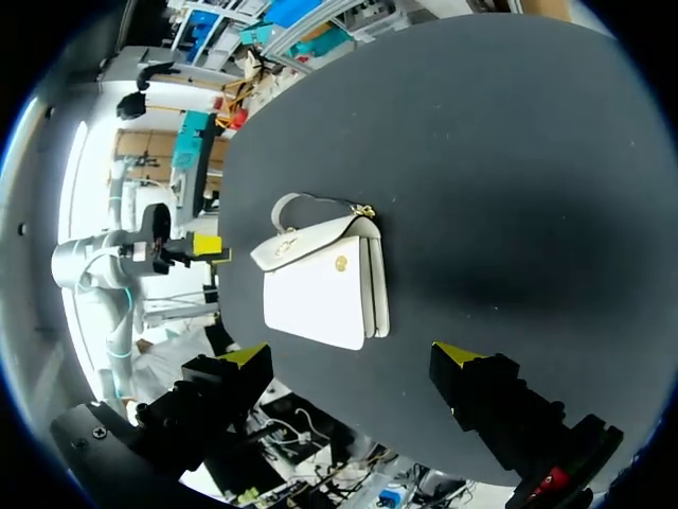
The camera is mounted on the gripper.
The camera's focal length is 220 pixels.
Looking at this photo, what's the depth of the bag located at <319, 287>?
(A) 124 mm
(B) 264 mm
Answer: (B) 264 mm
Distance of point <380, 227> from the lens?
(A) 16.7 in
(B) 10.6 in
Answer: (B) 10.6 in
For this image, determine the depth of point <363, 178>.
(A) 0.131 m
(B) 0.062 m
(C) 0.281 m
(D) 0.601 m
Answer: (C) 0.281 m
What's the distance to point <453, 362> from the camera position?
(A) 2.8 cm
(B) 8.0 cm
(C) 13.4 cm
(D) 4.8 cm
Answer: (B) 8.0 cm
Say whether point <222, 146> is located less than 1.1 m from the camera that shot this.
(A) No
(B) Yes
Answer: (A) No
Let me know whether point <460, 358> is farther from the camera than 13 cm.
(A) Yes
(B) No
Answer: (B) No
